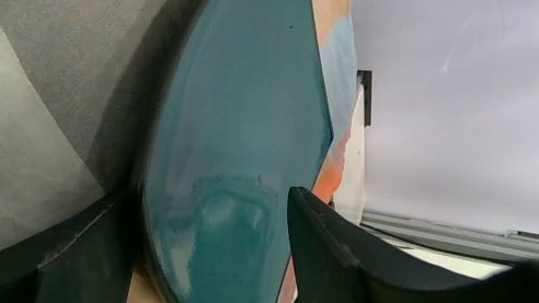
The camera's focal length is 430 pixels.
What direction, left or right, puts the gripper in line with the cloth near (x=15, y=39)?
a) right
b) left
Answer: b) left
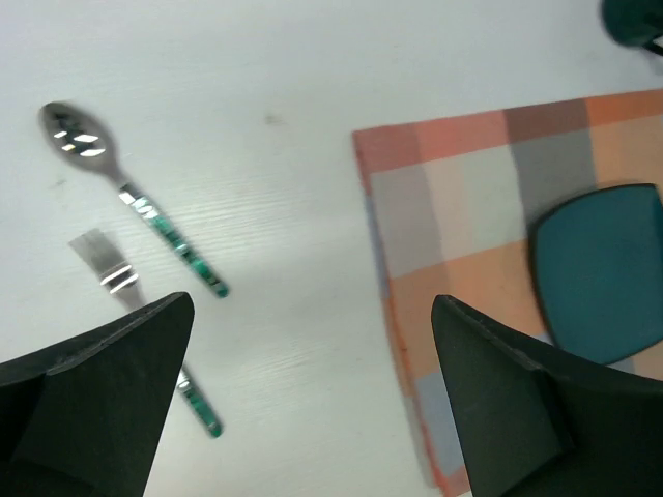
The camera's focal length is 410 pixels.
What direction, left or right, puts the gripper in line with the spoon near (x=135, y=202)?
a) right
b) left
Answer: b) left
